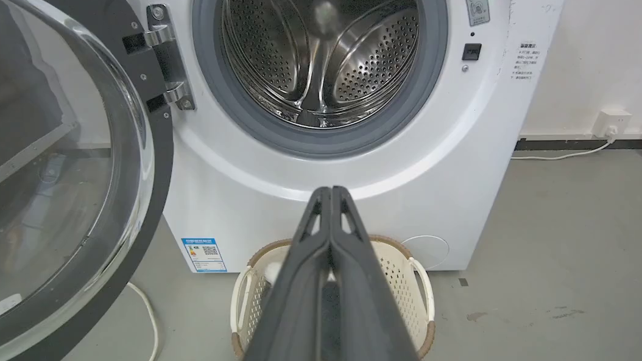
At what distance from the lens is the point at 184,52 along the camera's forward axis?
16.23 inches

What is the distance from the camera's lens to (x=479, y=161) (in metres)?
0.462

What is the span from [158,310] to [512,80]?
776mm

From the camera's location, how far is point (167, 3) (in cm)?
37.8

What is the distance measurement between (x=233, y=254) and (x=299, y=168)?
254 mm

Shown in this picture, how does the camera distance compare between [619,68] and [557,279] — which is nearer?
[557,279]

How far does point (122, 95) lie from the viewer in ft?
0.918

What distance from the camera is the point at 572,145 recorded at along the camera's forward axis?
3.314 ft

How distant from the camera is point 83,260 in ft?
1.058

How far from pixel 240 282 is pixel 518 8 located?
54.5 cm

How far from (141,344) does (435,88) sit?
70.1 cm

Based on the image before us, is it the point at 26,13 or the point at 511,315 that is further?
the point at 511,315

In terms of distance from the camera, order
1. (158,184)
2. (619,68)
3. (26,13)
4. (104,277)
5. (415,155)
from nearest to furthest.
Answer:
(26,13)
(104,277)
(158,184)
(415,155)
(619,68)

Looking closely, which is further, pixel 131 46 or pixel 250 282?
pixel 250 282

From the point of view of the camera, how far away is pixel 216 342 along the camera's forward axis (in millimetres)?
576

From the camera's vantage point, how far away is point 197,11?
1.251ft

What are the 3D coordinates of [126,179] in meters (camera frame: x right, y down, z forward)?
(-0.212, 0.000, 0.332)

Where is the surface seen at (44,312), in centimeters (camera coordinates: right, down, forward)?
(-23.9, 11.4, 25.8)

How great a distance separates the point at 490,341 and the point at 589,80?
911mm

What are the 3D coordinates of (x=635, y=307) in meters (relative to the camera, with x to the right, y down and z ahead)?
(0.664, 0.270, 0.556)

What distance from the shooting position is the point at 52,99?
0.285 m

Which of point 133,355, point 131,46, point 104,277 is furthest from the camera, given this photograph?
point 133,355

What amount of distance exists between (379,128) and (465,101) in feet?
0.436
